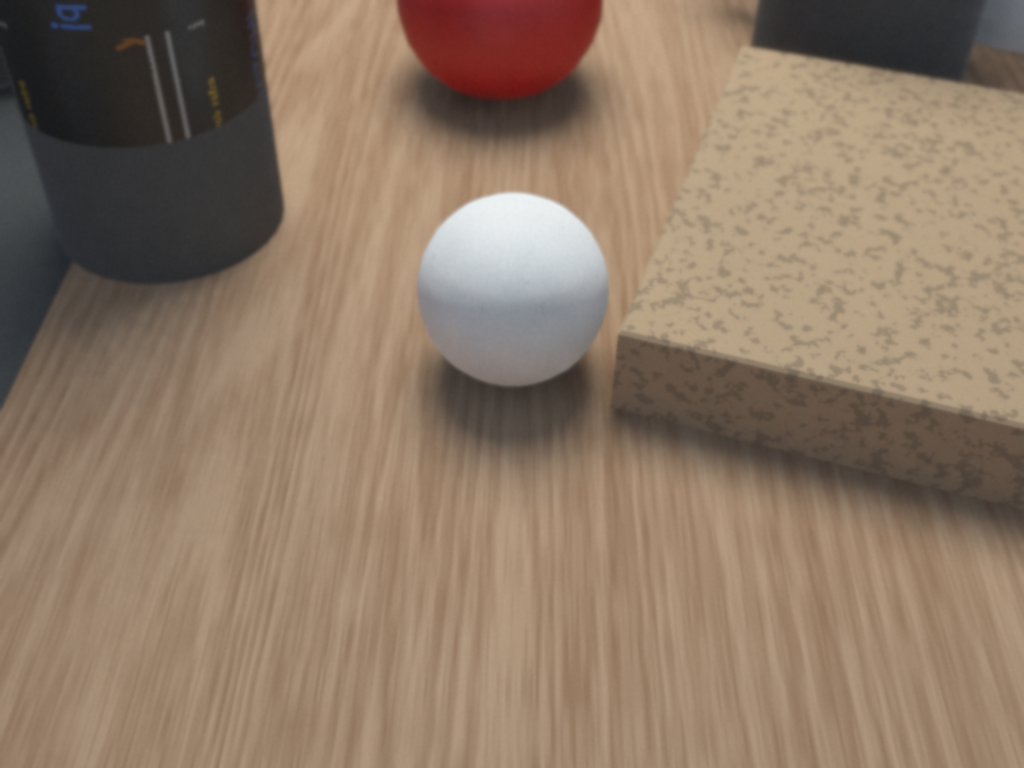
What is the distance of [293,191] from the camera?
32.7 cm

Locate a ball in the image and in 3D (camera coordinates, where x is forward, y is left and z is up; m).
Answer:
(513, 289), at (0.242, 0.000, 0.019)

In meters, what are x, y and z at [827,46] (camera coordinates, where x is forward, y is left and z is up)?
(0.353, -0.095, 0.102)

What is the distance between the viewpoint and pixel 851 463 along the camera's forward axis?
0.829 feet

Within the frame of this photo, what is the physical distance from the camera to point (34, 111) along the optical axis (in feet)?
0.884

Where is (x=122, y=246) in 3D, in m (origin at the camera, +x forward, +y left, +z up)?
(0.289, 0.096, 0.034)

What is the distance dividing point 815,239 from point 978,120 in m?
0.077

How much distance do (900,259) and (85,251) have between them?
198 mm

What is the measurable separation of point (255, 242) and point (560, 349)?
0.324 feet

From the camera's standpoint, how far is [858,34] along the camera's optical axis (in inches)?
13.64

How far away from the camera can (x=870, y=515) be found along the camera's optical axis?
0.803 feet

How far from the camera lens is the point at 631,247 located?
1.019 ft

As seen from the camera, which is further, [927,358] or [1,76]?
[1,76]

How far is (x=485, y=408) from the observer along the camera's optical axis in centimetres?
26.6

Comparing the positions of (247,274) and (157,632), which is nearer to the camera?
(157,632)

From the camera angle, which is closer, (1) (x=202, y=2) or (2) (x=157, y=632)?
(2) (x=157, y=632)

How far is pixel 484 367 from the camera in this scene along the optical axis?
25.2 centimetres

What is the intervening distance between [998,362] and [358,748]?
151 millimetres
